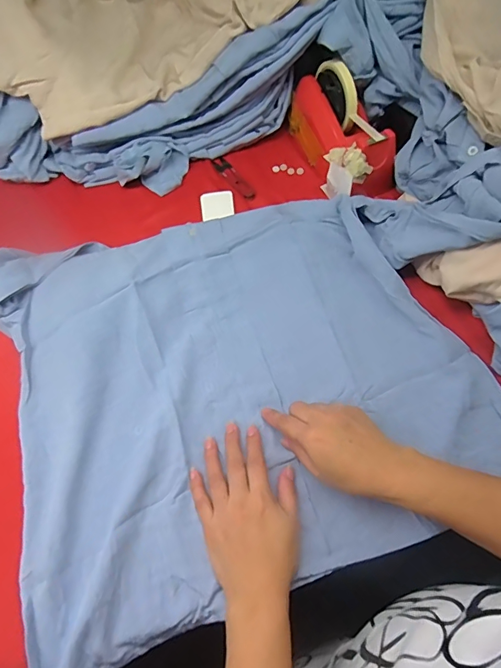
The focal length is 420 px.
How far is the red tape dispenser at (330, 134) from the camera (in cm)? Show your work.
Opposite edges: (301, 78), (383, 194)
Real span ≈ 20.0 cm
Span in pixels = sqrt((383 - 301)^2 + (194 - 78)^2) = 142 px
Distance from the camera = focal length * real span / span in pixels = 420 * 20.0 / 142 = 59.2 cm
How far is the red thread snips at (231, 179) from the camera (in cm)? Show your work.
Opposite edges: (215, 159), (253, 198)
Real span ≈ 8.3 cm
Span in pixels = sqrt((253 - 215)^2 + (198 - 159)^2) = 54 px
Distance from the camera = focal length * real span / span in pixels = 420 * 8.3 / 54 = 64.6 cm
